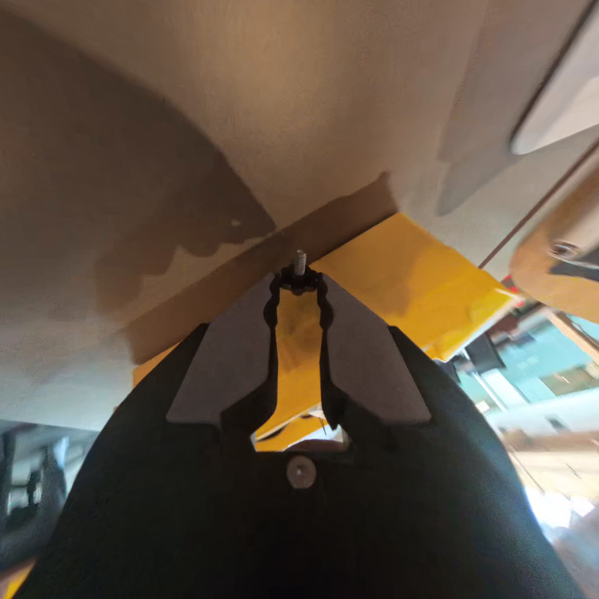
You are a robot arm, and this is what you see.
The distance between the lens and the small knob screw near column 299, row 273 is 138 millimeters.
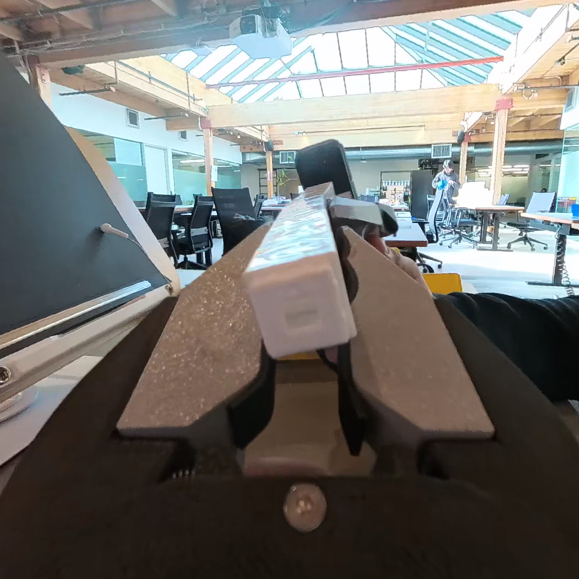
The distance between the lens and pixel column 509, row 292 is 3407 millimeters.
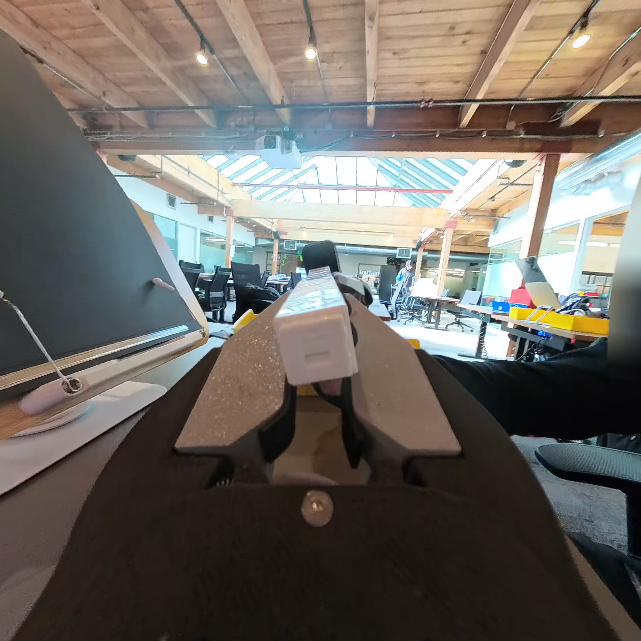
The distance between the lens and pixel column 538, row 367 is 360 millimeters.
